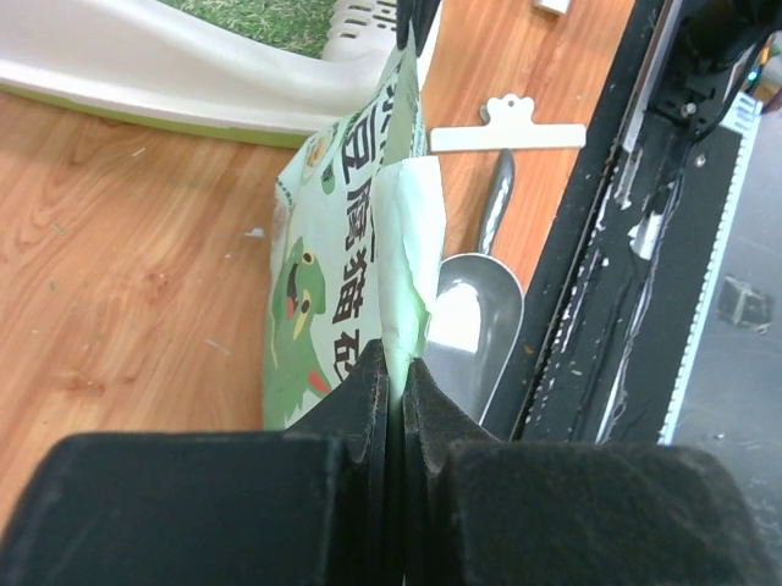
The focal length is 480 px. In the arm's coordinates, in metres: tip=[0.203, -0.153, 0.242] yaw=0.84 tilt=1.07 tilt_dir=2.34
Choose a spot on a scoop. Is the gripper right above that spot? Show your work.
Scoop: pixel (479, 305)
Going straight down, the gripper lands at: (396, 356)
Error right in the image ~ 0.095 m
Error up in the image ~ 0.059 m
Image right, in the arm's axes = (cos(yaw), sin(yaw)) = (cos(0.84), sin(0.84)) = (0.667, 0.745)
Image up, in the arm's axes = (-sin(yaw), cos(yaw)) = (-0.745, 0.667)
Move = error right * image right + error up * image up = 0.095 * (0.667, 0.745) + 0.059 * (-0.745, 0.667) = (0.019, 0.110) m
Target = tip + move = (0.203, -0.153) + (0.019, 0.110) = (0.222, -0.043) m
Distance to move = sqrt(0.019**2 + 0.110**2) = 0.112 m
Lined up (within 0.02 m)? 0.112 >= 0.02, so no
